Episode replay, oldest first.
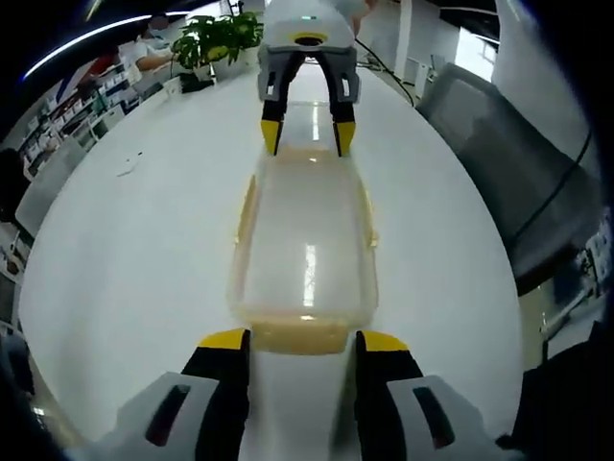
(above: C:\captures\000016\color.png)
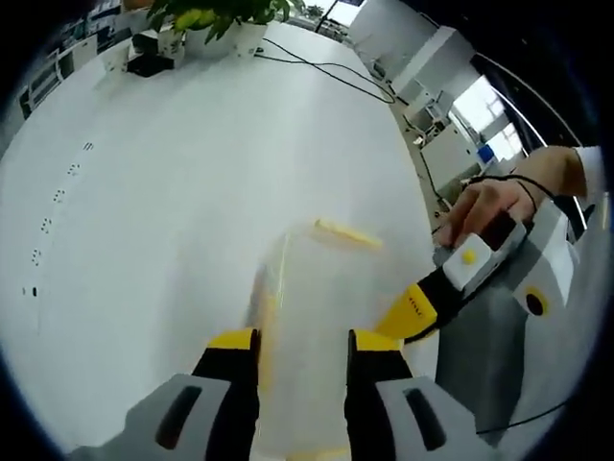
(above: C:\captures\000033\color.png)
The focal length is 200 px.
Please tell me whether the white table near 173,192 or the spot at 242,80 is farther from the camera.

the spot at 242,80

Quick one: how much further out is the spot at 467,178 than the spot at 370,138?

133.6 cm

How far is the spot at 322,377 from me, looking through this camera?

17.1 cm

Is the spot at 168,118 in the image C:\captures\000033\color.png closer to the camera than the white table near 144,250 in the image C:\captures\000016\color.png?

no

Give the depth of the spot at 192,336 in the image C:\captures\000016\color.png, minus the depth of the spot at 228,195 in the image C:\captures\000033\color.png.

-7.8 cm

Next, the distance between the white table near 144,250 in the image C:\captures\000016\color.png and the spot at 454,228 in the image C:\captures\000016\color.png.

33.7 cm

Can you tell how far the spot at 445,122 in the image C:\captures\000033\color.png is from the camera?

207.9 cm

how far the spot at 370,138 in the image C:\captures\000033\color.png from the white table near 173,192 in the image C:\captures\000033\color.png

38.1 cm

